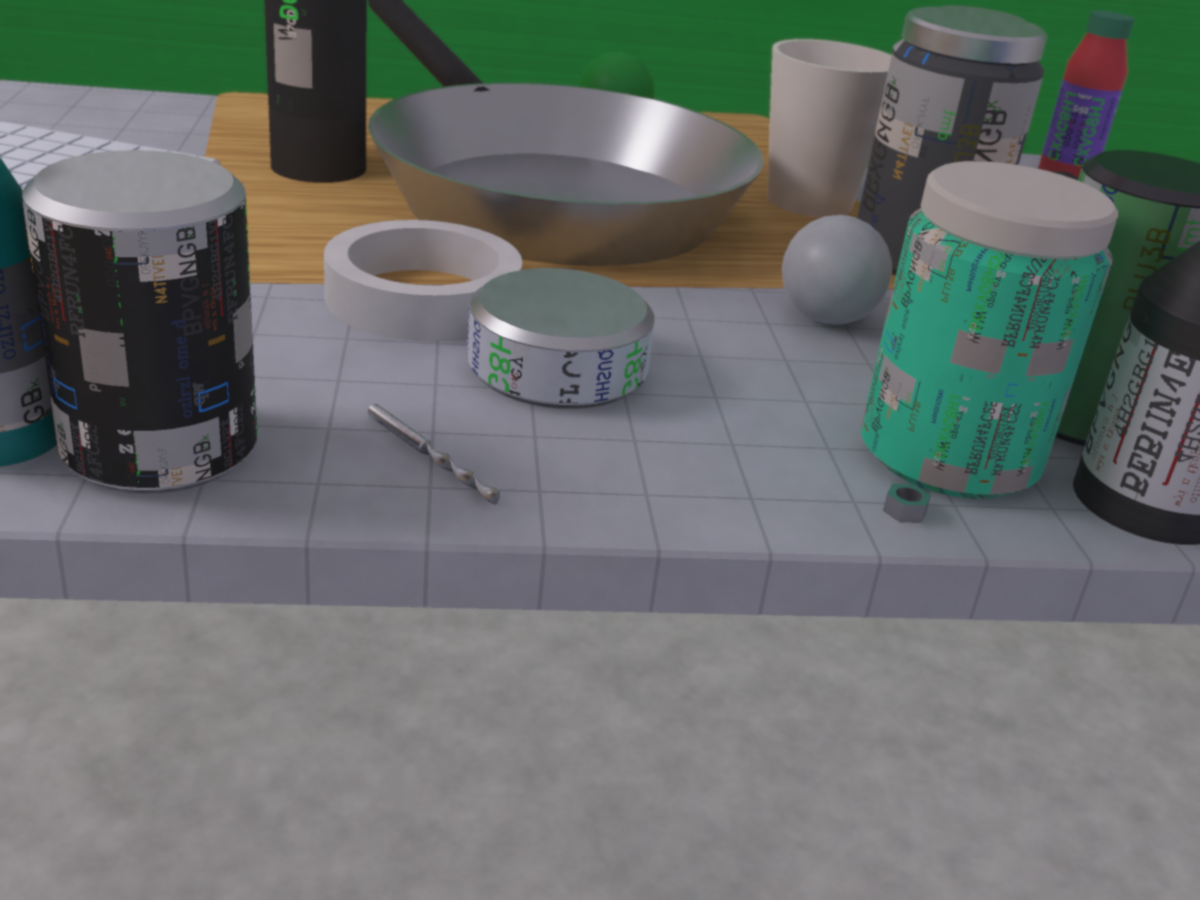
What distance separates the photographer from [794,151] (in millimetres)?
790

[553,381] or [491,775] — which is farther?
[491,775]

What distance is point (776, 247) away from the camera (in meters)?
0.754

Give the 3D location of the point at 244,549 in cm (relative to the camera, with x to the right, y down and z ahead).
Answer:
(-12.8, 3.6, 44.6)

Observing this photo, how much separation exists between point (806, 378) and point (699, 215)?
0.466ft

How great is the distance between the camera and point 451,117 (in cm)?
82.4

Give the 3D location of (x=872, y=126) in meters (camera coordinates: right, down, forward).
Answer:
(0.172, -0.204, 0.782)

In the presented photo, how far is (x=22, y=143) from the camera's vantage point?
0.732 m

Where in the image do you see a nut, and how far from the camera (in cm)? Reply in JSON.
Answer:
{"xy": [906, 503], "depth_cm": 49.5}

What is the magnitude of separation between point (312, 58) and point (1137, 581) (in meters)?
0.534

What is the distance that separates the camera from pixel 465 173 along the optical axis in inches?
31.64

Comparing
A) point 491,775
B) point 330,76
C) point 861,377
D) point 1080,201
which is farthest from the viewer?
point 491,775

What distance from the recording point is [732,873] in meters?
1.461

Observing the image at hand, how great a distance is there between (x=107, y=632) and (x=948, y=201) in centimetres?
152.7

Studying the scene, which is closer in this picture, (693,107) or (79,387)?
(79,387)

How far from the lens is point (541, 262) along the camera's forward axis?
69.6 centimetres

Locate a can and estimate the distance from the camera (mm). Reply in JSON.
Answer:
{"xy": [559, 337], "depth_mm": 535}

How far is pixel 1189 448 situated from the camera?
48.3 cm

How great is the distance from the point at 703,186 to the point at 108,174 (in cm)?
44.7
